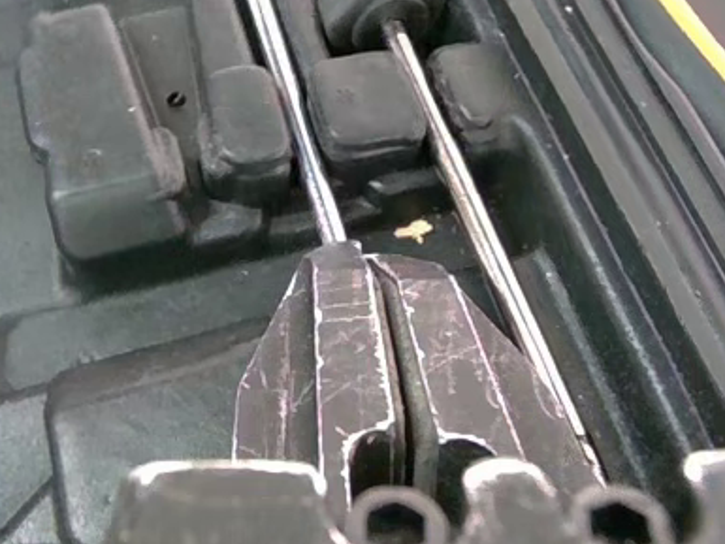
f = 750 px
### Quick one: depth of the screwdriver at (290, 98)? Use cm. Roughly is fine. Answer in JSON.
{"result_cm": 13}

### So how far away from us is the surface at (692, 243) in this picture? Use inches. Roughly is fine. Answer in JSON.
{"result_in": 5}

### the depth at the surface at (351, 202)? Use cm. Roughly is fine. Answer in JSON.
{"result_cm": 13}

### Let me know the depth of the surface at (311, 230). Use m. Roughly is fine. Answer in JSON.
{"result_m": 0.13}

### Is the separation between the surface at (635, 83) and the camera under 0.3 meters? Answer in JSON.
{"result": true}

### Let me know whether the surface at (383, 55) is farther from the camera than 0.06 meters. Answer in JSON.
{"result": true}

